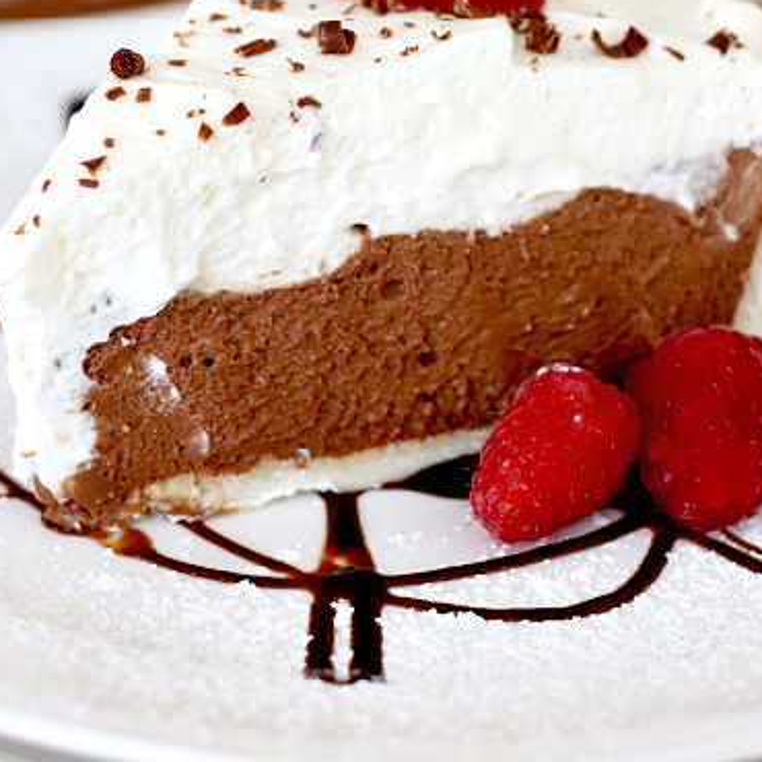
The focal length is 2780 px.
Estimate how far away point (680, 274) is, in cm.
36.2
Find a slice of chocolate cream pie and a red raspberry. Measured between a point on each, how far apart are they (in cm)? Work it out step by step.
Slice of chocolate cream pie: at (390, 227), depth ≈ 34.5 cm
Red raspberry: at (713, 425), depth ≈ 33.1 cm
Offset across the image ≈ 4.5 cm
Depth offset = 34.5 − 33.1 = 1.4 cm
Straight-line distance = √(offset across the image² + depth offset²) = √(4.5² + 1.4²) = 4.7 cm
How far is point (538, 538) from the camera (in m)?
0.333
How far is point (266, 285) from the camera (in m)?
0.343
